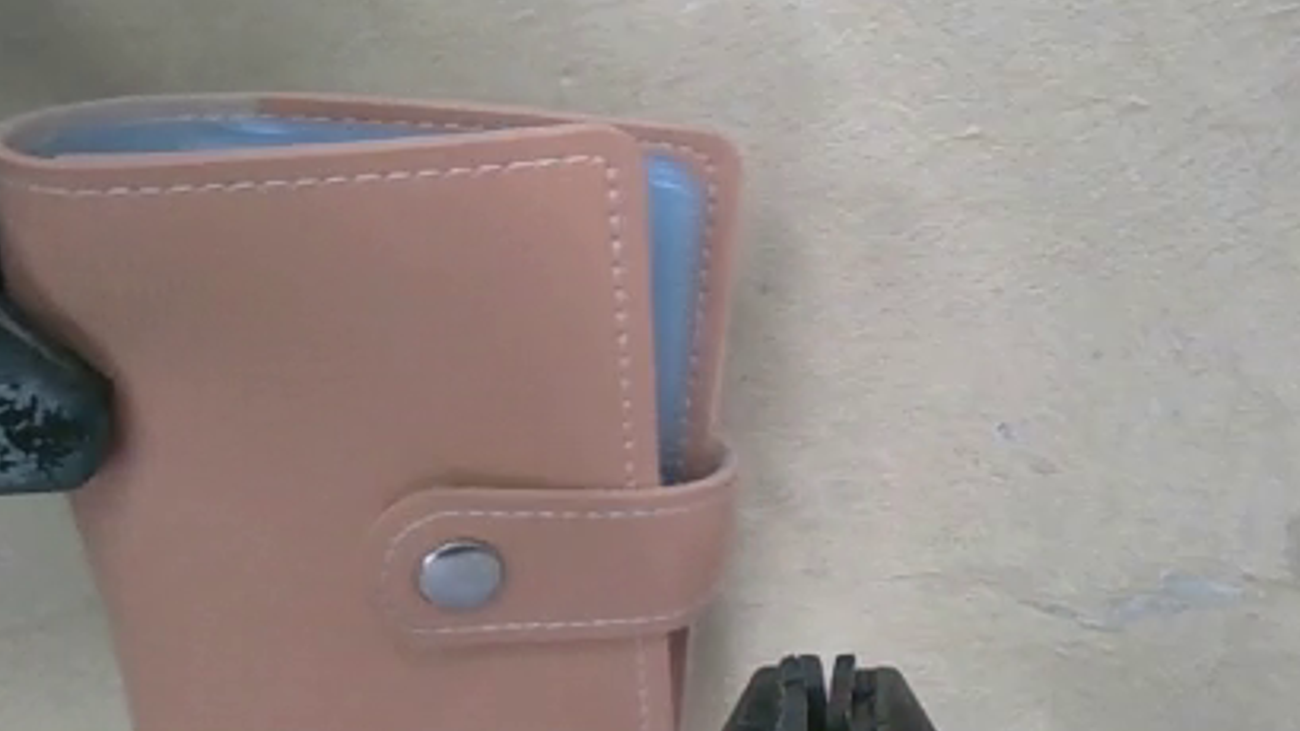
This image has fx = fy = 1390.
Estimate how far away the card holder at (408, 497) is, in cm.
15.6
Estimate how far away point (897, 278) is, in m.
0.207
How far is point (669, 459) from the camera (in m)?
0.167
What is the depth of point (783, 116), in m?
0.205
